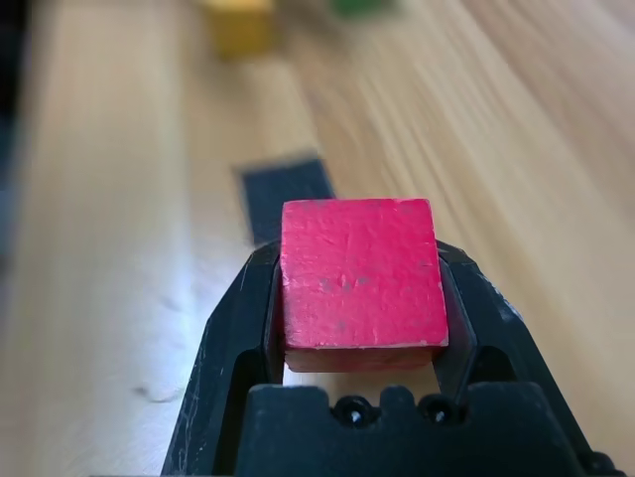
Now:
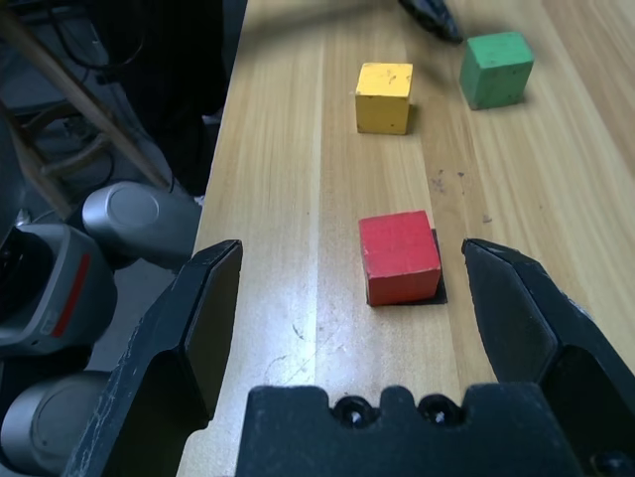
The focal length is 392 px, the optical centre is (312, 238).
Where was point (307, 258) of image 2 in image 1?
[173, 216]
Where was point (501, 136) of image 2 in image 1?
[378, 46]
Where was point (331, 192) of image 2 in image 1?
[194, 133]
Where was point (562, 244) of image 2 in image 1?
[461, 146]
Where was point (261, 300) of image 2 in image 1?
[119, 279]
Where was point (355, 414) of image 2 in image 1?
on the gripper
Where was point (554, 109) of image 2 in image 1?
[426, 14]
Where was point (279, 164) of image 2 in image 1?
[122, 112]
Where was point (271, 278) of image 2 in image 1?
[129, 249]
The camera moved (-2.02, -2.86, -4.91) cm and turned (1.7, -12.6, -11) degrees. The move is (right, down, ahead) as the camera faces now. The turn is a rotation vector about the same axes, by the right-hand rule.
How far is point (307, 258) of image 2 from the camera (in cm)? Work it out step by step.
Match in image 1: (173, 216)
Lens distortion: small
Corrected for the turn = (173, 216) rotated by (-1.7, 12.6, 11) degrees = (269, 212)
Shift in y = 212 − 258 = -46 px
Pixels from centre = 212 − 238 = -26 px
Depth = (focal length × move down − pixels from centre × move ahead) ÷ shift = (392 × (-2.86) − (-26) × (-4.91)) ÷ (-46) = (-1121.12 − 127.66) ÷ (-46) = -1248.78 ÷ (-46) = 27.1 cm
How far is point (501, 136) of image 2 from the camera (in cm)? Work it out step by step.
Match in image 1: (378, 46)
Lens distortion: small
Corrected for the turn = (378, 46) rotated by (-1.7, 12.6, 11) degrees = (507, 72)
Shift in y = 72 − 136 = -64 px
Pixels from centre = 72 − 238 = -166 px
Depth = (focal length × move down − pixels from centre × move ahead) ÷ shift = (392 × (-2.86) − (-166) × (-4.91)) ÷ (-64) = (-1121.12 − 815.06) ÷ (-64) = -1936.18 ÷ (-64) = 30.3 cm
